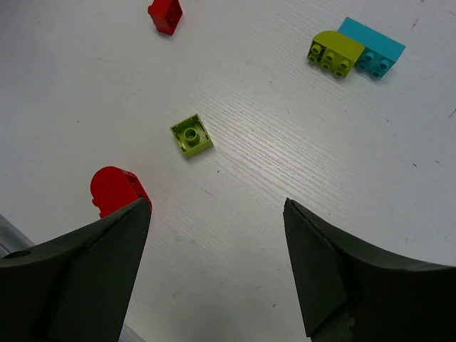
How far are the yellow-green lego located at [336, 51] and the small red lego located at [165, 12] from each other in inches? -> 7.1 in
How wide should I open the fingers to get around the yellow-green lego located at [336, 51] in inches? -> 1.8 in
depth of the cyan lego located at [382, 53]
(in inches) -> 10.4 in
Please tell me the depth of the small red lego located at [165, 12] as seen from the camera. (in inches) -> 11.6 in
